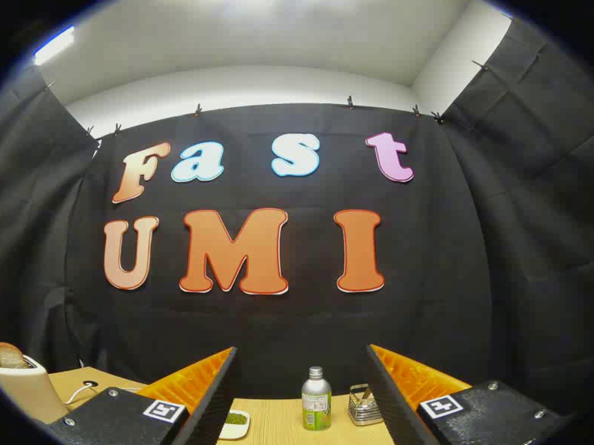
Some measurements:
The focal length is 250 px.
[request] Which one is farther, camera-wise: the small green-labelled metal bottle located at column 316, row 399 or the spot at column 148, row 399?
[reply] the small green-labelled metal bottle located at column 316, row 399
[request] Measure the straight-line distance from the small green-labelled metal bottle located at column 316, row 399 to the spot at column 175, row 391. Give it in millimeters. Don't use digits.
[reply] four hundred thirteen millimetres
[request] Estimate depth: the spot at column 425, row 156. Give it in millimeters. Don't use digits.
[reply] nine hundred eighty-one millimetres
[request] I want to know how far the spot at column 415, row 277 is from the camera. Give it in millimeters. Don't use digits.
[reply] seven hundred thirty-eight millimetres
